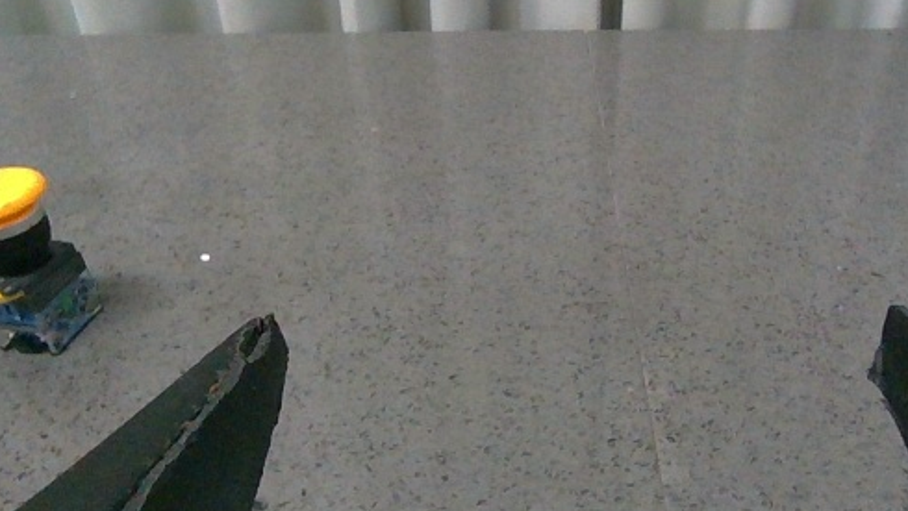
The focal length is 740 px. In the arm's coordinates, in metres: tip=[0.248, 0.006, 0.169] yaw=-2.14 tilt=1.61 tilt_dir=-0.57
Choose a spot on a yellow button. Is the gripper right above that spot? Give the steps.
Yellow button: at (12, 256)
Where the gripper would land: below the image
Offset right in the image ≈ -0.208 m
Offset up in the image ≈ 0.164 m
Image right, in the arm's axes = (cos(yaw), sin(yaw)) = (cos(-2.14), sin(-2.14)) = (-0.539, -0.842)
Image up, in the arm's axes = (-sin(yaw), cos(yaw)) = (0.842, -0.539)
Move = offset right × image right + offset up × image up = -0.208 × (-0.539, -0.842) + 0.164 × (0.842, -0.539) = (0.250, 0.087) m
New position = tip + move = (0.248, 0.006) + (0.250, 0.087) = (0.498, 0.093) m
Length of the move = √(0.250² + 0.087²) = 0.265 m
Lined up (within 0.02 m)? 0.265 ≥ 0.02, so no
